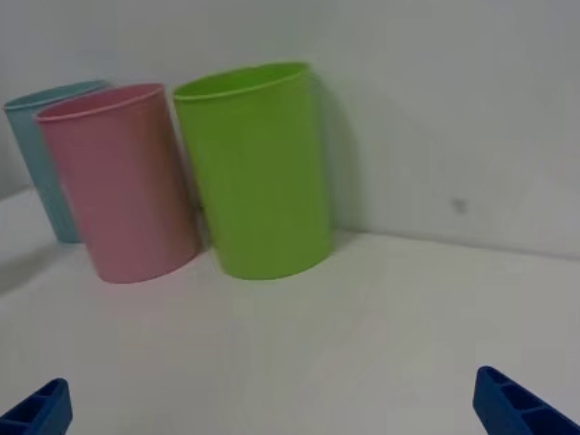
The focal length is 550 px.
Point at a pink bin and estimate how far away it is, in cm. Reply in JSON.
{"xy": [120, 168], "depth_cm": 62.7}
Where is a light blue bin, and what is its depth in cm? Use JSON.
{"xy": [23, 112], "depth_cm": 80.0}
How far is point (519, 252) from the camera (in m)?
0.565
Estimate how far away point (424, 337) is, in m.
0.479
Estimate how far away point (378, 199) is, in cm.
65.1
